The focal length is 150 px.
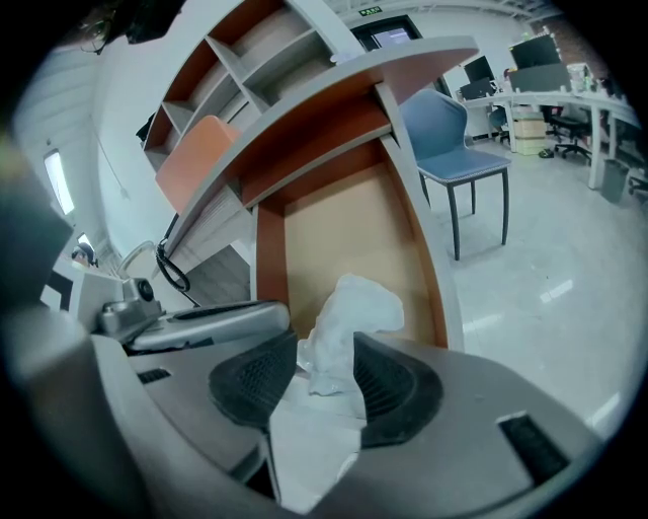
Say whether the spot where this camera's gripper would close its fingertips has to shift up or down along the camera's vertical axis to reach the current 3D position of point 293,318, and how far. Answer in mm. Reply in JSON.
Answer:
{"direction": "down", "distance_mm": 37}

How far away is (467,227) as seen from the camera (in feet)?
2.44

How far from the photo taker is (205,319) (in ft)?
0.24

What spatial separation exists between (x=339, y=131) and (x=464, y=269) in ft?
2.79

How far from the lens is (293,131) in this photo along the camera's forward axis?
14.2 cm

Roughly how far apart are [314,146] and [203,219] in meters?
0.23

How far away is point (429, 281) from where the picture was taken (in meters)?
0.12

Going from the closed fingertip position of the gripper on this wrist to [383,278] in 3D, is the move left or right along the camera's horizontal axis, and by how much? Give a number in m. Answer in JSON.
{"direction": "right", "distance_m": 0.067}

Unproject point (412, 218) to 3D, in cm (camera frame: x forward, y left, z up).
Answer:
(12.7, -7.8, 3.2)

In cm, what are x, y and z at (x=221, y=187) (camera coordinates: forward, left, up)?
(17.6, 14.7, 9.1)

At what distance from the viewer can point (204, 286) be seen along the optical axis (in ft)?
1.93

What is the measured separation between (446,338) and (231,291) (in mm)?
872

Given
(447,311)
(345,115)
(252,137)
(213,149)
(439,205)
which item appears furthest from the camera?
(439,205)

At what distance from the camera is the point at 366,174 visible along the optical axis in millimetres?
195

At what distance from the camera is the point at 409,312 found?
13.6cm

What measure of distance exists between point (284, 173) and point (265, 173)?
3.1cm

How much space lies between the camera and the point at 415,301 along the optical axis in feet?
0.45

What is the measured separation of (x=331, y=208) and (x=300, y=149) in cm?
8.7

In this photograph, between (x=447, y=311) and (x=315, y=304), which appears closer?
(x=447, y=311)

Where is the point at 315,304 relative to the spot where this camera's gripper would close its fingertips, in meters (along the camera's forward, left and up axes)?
(0.079, 0.008, -0.012)

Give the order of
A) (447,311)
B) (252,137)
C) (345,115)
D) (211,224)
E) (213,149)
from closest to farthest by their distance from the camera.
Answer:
(447,311), (252,137), (345,115), (213,149), (211,224)

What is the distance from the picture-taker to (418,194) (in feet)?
0.35

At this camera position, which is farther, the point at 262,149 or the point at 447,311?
the point at 262,149

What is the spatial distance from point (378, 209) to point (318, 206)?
3.46 inches

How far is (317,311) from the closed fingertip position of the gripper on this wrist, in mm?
78

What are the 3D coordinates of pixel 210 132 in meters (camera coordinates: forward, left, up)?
(0.135, 0.152, 0.156)

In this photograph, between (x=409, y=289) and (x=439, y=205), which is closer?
(x=409, y=289)
